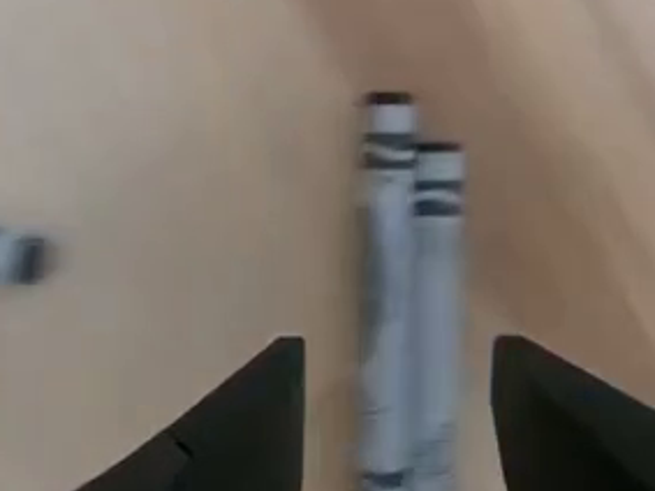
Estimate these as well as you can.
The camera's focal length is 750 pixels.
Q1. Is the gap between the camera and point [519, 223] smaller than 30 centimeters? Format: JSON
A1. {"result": true}

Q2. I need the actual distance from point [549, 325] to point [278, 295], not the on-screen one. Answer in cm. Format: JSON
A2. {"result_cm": 5.3}

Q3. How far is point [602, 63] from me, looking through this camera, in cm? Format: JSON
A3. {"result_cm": 14.4}

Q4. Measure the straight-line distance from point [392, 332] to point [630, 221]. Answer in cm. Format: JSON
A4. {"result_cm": 5.3}

